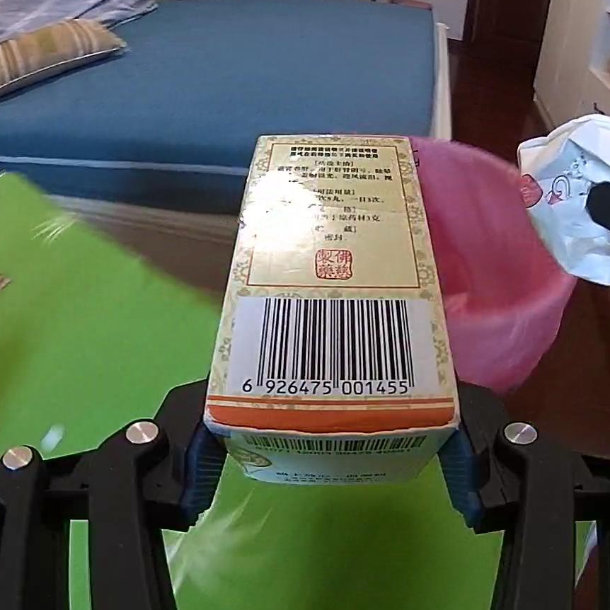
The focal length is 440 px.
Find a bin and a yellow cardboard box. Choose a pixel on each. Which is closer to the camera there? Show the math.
Bin: pixel (483, 271), depth ≈ 42.6 cm
Yellow cardboard box: pixel (335, 285), depth ≈ 9.8 cm
Depths: 9.8 < 42.6
Closer to the camera: yellow cardboard box
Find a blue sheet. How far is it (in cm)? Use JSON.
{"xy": [228, 73], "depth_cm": 96.4}
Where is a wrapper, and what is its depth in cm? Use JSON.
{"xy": [572, 221], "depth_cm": 15.8}
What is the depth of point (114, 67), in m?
1.034
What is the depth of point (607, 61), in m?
1.532
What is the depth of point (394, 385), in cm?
8.2
